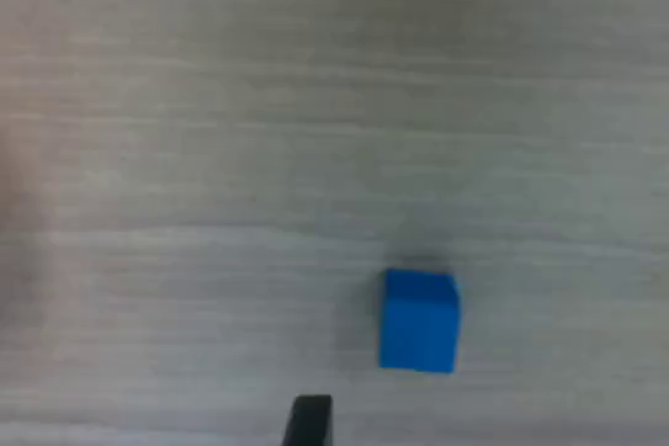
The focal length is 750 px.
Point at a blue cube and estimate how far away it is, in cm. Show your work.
Position in the image: (420, 325)
Opposite edges: (417, 370), (424, 273)
Size in the image = sqrt((424 - 417)**2 + (370 - 273)**2) = 97 px
Physical size ~ 3.3 cm
Depth = focal length * physical size / size in the image = 750 * 3.3 / 97 = 25.5 cm
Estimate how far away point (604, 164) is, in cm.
26.3
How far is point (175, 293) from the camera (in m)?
0.273
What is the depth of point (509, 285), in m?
0.275
